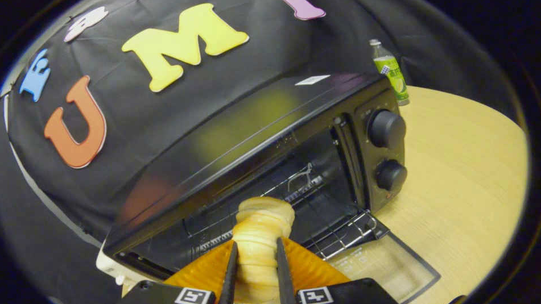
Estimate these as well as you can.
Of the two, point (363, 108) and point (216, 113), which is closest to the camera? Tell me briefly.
The nearer one is point (363, 108).
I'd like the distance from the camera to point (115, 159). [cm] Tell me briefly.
It's about 41.6 centimeters away.
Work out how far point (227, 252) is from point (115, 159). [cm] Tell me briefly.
About 54.8 centimeters apart.
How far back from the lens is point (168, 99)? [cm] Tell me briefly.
Roughly 45.3 centimeters from the viewpoint.
